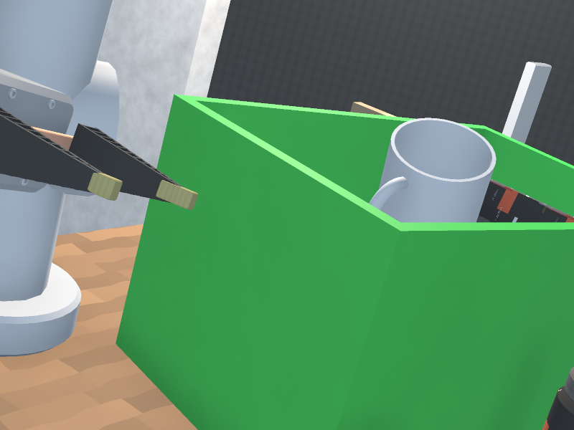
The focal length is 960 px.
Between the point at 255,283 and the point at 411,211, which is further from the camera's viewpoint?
the point at 411,211

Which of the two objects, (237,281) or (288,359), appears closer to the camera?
(288,359)

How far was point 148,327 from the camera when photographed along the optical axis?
77.3 centimetres

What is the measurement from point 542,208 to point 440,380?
0.722 ft

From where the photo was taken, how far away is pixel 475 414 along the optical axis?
27.50 inches

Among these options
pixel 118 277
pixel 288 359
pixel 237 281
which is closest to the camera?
pixel 288 359

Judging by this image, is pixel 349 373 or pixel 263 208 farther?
pixel 263 208

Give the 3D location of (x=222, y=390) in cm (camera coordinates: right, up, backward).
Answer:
(-4.6, -12.7, -69.6)

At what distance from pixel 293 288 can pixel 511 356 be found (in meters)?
0.18

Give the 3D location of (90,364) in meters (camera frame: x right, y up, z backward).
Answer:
(-0.157, -0.119, -0.768)

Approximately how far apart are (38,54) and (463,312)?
0.34 m

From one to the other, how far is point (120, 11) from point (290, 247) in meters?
2.02

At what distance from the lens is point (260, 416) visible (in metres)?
0.66

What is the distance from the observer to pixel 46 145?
0.41 meters

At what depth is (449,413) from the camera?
0.68 m

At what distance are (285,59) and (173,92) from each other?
1.65m

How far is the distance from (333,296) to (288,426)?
10.0cm

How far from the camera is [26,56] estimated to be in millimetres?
678

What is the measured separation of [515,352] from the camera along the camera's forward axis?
69.8 cm

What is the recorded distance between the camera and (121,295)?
90.3 cm

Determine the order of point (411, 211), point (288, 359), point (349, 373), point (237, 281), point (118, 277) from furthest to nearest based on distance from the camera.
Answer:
point (118, 277), point (411, 211), point (237, 281), point (288, 359), point (349, 373)

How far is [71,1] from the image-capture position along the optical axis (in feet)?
2.17

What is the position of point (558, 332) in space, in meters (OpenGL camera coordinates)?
(0.204, -0.089, -0.724)
